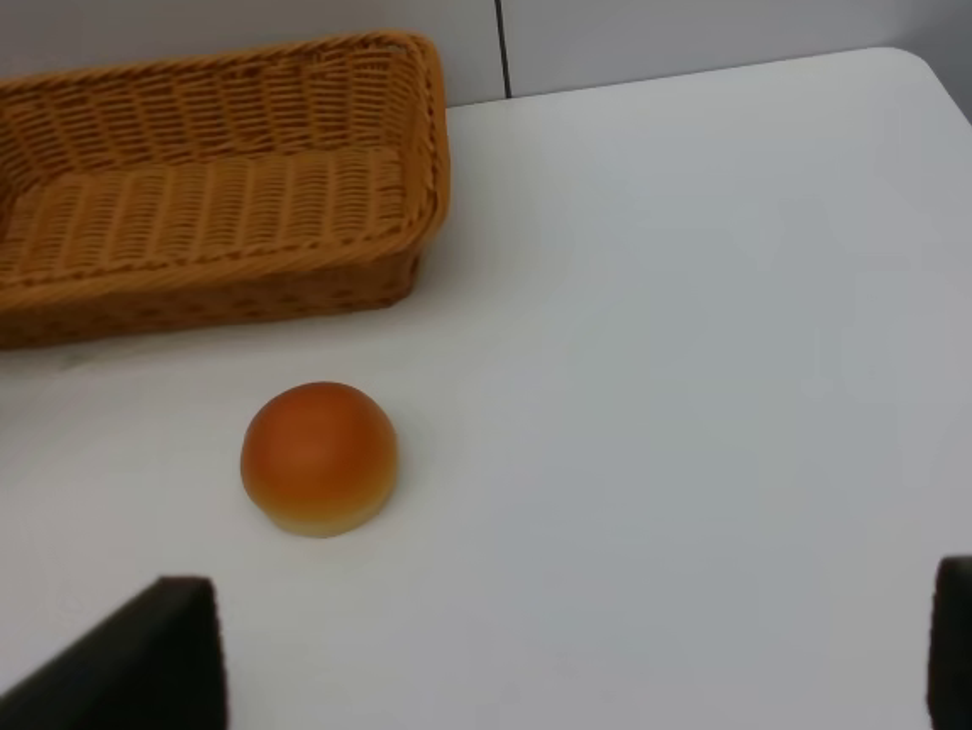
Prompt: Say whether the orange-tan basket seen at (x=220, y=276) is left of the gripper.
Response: Yes.

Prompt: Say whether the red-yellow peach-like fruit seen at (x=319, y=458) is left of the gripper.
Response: Yes.

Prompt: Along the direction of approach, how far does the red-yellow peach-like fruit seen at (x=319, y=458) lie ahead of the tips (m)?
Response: 0.276

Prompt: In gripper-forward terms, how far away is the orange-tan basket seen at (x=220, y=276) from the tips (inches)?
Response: 14.1

